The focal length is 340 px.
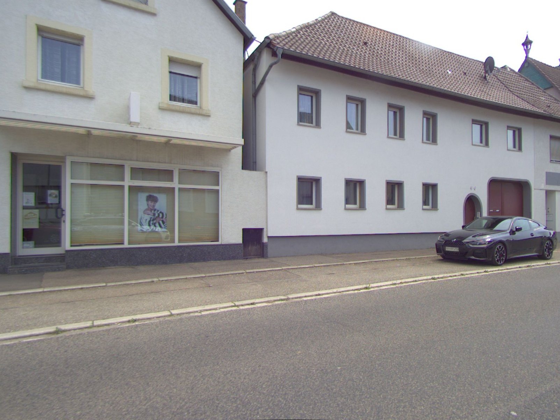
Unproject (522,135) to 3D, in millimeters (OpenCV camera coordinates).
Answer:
(11826, -3486, 16381)

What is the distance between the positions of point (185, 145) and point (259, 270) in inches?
152

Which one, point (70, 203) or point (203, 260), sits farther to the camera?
point (203, 260)

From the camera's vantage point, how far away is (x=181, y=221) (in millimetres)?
9561

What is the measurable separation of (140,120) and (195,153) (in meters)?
1.54

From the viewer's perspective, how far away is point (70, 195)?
27.4 feet

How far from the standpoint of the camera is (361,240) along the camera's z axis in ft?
40.2

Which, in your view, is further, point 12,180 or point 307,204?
point 307,204

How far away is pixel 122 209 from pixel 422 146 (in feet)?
36.2

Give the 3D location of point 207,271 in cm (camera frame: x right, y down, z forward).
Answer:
(-168, 138, 808)

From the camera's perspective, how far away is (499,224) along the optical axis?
481 inches

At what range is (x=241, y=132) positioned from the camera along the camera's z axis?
12.1 m

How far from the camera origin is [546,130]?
17192 mm

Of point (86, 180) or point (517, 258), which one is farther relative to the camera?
point (517, 258)

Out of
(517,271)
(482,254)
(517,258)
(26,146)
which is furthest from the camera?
(517,258)

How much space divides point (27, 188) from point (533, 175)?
813 inches

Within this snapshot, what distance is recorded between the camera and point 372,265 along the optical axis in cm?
915

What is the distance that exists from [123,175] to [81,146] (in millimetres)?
1086

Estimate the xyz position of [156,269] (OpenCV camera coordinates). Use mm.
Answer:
(-2898, 1353, 8239)

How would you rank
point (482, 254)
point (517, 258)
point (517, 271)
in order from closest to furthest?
point (517, 271) → point (482, 254) → point (517, 258)

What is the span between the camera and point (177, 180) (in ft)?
31.1

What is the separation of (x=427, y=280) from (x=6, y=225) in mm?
9235

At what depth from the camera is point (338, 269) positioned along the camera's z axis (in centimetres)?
859
